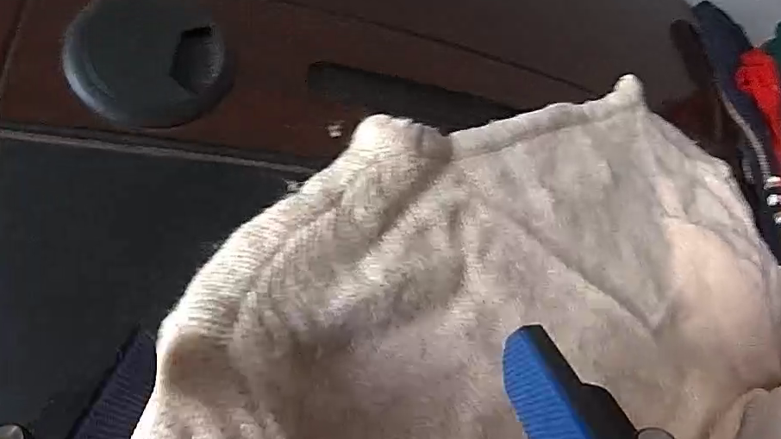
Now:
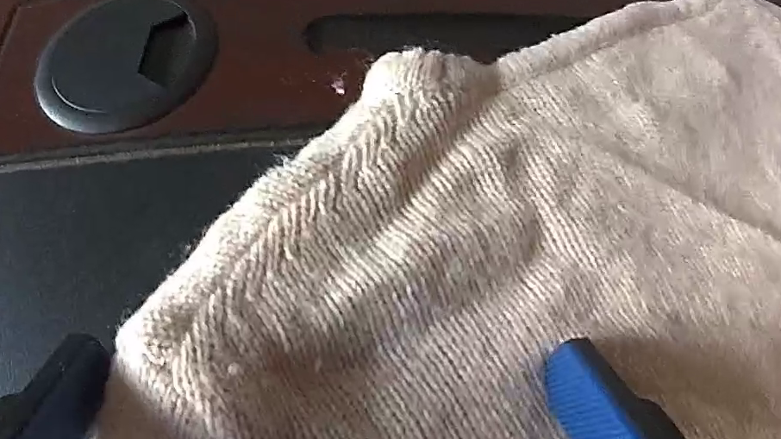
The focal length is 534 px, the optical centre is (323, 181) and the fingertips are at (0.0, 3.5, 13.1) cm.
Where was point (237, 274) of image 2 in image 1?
[267, 276]
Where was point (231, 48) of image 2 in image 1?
[247, 72]
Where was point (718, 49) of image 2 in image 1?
[608, 153]
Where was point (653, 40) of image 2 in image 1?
[562, 138]
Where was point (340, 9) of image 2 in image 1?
[336, 58]
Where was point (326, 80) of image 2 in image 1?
[323, 122]
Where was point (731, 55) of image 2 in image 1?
[617, 159]
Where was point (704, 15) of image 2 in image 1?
[603, 121]
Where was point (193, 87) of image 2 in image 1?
[215, 101]
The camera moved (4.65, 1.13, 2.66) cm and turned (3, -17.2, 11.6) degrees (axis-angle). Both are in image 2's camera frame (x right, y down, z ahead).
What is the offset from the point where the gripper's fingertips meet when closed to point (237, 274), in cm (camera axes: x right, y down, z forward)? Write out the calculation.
Match in image 1: (267, 276)
Lens distortion: small
Without the rotation = (267, 276) rotated by (-3, 17.2, -11.6) degrees = (452, 300)
Parallax in x = 452 − 237 = 215 px
Pixels from centre = 452 − 323 = 129 px
Depth = (focal length × move right − pixels from centre × move ahead) ÷ parallax = (534 × 4.65 − 129 × 2.66) ÷ 215 = (2483.1 − 343.14) ÷ 215 = 2139.96 ÷ 215 = 10.0 cm
Right of the camera = (x − centre x) × depth ÷ focal length = (237 − 323) × 10.0 ÷ 534 = -1.6 cm
Down from the camera = (y − centre y) × depth ÷ focal length = (274 − 181) × 10.0 ÷ 534 = 1.7 cm
From the fingertips = (right, down, depth) − fingertips = (-1.6, 1.7, 10.0) − (0.0, 3.5, 13.1) = (-1.6, -1.8, -3.1) cm
Would the fingertips close on that exact spot? no
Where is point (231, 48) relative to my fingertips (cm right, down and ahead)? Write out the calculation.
Match in image 1: (247, 72)
Lens distortion: small
Without the rotation = (247, 72) rotated by (-3, 17.2, -11.6) degrees = (390, 102)
Parallax in x = 390 − 231 = 159 px
Pixels from centre = 390 − 323 = 67 px
Depth = (focal length × move right − pixels from centre × move ahead) ÷ parallax = (534 × 4.65 − 67 × 2.66) ÷ 159 = (2483.1 − 178.22) ÷ 159 = 2304.88 ÷ 159 = 14.5 cm
Right of the camera = (x − centre x) × depth ÷ focal length = (231 − 323) × 14.5 ÷ 534 = -2.5 cm
Down from the camera = (y − centre y) × depth ÷ focal length = (48 − 181) × 14.5 ÷ 534 = -3.6 cm
From the fingertips = (right, down, depth) − fingertips = (-2.5, -3.6, 14.5) − (0.0, 3.5, 13.1) = (-2.5, -7.1, 1.4) cm
Would the fingertips close on that exact spot? no
